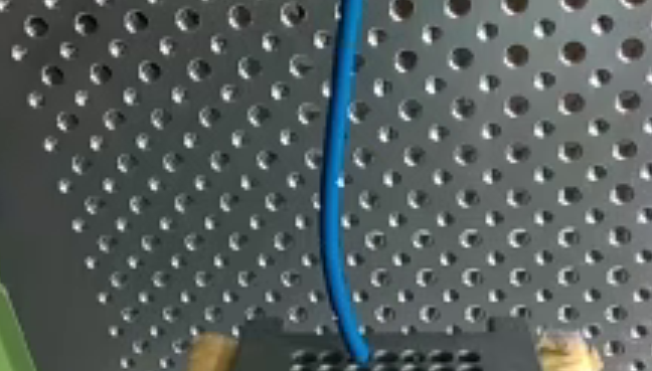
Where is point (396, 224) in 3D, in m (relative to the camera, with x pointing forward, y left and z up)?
(0.374, -0.029, -0.016)

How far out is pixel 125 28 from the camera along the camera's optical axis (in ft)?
1.134

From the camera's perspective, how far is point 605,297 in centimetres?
37.4

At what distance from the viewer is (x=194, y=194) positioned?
382 millimetres

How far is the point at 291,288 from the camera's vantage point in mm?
400

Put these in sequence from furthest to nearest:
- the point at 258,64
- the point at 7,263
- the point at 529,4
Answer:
the point at 7,263 → the point at 258,64 → the point at 529,4

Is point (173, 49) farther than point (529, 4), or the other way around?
point (173, 49)

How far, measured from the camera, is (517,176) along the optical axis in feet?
1.151

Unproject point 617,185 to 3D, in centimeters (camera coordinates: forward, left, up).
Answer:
(34.5, -11.2, 0.0)

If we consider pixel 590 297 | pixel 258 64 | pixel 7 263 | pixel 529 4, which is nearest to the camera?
pixel 529 4

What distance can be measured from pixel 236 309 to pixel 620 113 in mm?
188

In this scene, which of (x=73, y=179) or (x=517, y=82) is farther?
(x=73, y=179)

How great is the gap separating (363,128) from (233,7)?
66mm

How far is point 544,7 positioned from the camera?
313mm

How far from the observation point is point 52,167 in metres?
0.387

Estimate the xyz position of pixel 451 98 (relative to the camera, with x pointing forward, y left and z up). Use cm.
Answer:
(33.8, -4.7, 3.3)

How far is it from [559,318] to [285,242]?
0.123 meters

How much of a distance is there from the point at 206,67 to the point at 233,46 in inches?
0.68

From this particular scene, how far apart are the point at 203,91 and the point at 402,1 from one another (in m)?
0.085

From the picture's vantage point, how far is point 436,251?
1.235 ft

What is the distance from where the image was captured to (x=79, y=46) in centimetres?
35.4

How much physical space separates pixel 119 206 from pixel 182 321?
6.4cm
